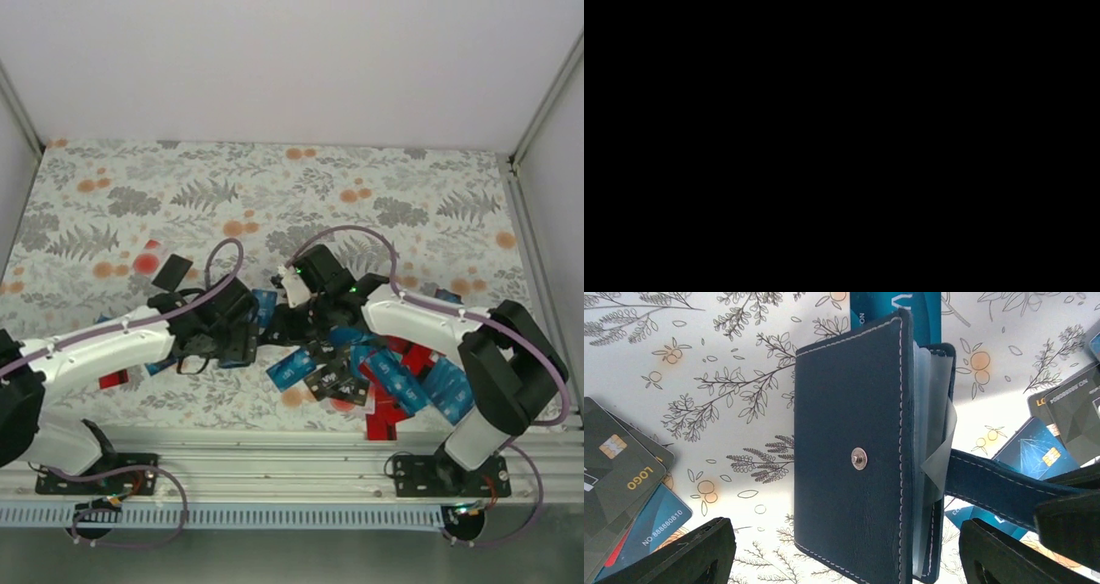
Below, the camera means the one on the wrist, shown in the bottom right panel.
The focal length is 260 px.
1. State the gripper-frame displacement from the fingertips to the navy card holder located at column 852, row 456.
Right 0.2 cm, up 1.9 cm, forward 2.1 cm.
